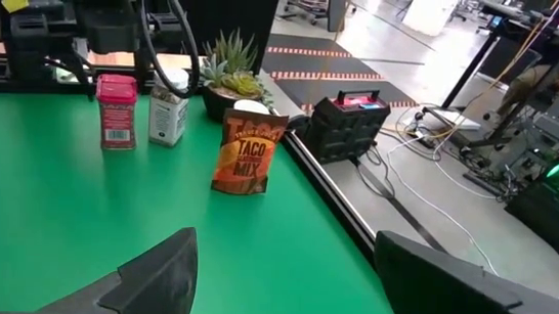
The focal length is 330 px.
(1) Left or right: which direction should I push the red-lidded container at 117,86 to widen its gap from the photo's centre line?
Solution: left
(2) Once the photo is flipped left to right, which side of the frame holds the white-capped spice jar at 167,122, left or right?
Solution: right
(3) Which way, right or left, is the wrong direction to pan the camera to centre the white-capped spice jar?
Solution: right
